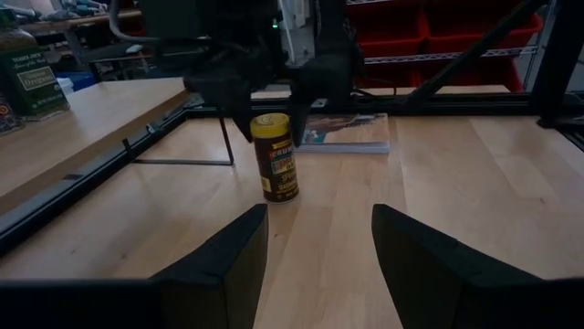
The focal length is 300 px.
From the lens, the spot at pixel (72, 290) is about 3cm away.
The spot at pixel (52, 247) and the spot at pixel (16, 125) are 16cm apart.
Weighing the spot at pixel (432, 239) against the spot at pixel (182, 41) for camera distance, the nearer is the spot at pixel (432, 239).
